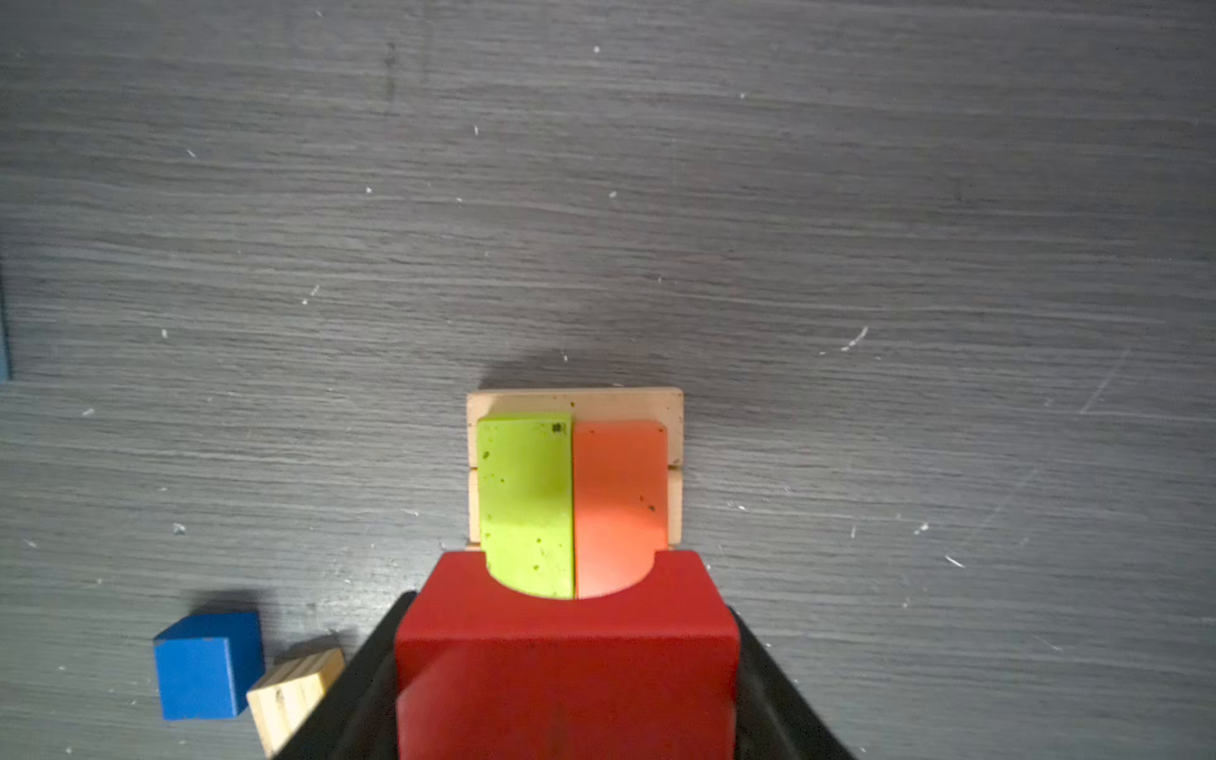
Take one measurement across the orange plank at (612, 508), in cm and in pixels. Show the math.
True size ≈ 2.9 cm
Edge pixels: (574, 509), (667, 508)
Size in the image = √((667 - 574)² + (509 - 508)²) = 93 px
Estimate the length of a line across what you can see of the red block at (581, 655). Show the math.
True size ≈ 5.8 cm
Edge pixels: (396, 655), (738, 655)
Size in the image = 738 - 396 = 342 px
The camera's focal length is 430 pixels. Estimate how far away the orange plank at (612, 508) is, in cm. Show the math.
Depth = focal length × true size / size in the image = 430 × 2.9 / 93 = 13.4 cm
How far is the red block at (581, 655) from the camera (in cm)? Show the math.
Depth = focal length × true size / size in the image = 430 × 5.8 / 342 = 7.3 cm
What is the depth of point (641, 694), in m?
0.072
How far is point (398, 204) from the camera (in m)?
0.155
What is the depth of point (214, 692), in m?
0.158
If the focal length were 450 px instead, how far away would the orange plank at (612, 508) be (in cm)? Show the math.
Depth = focal length × true size / size in the image = 450 × 2.9 / 93 = 14.0 cm
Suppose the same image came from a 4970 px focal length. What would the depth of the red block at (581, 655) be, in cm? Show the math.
Depth = focal length × true size / size in the image = 4970 × 5.8 / 342 = 84.3 cm
